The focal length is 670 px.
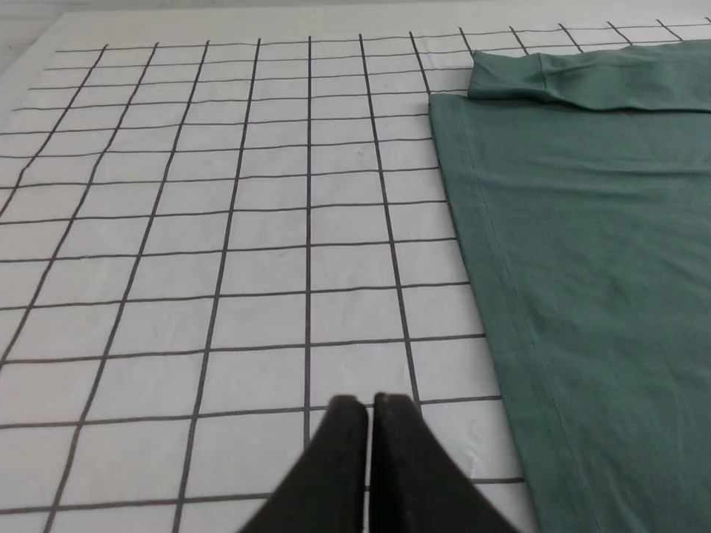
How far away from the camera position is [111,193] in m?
0.422

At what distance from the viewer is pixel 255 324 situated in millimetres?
323

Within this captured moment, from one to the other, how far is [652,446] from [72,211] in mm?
339

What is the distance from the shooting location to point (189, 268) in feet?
1.180

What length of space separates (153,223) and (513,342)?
21.8 cm

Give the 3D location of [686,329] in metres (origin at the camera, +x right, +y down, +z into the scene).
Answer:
(0.153, 0.029, 0.311)

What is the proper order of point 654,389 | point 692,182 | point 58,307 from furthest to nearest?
point 692,182 → point 58,307 → point 654,389

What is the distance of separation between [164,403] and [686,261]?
26.9cm

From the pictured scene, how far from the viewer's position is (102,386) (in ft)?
0.968

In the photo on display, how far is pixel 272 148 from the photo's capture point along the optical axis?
0.464m

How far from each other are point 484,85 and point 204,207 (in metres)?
0.235

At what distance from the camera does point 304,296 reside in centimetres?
33.9

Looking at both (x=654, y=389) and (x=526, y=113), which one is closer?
(x=654, y=389)

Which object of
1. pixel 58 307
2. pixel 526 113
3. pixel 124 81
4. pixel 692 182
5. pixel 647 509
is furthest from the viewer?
pixel 124 81

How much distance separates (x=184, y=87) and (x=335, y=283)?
28.6 centimetres

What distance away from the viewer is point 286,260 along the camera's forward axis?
363mm

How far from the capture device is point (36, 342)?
31.8 centimetres

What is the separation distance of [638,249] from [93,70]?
18.33 inches

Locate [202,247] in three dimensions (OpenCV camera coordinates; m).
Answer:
(-0.086, -0.011, 0.375)

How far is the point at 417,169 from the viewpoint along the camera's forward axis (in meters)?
0.435

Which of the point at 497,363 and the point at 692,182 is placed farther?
the point at 692,182

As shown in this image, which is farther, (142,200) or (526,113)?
(526,113)

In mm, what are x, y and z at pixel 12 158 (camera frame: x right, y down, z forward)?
(-235, -74, 462)
